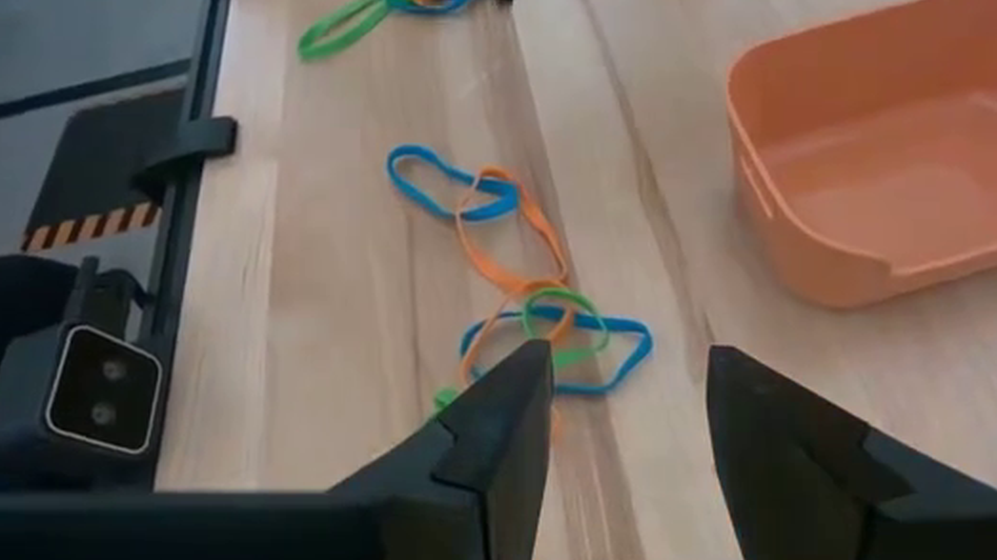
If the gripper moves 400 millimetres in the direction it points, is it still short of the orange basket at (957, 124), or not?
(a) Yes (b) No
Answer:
(b) No
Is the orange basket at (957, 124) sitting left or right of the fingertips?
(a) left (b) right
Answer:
(b) right
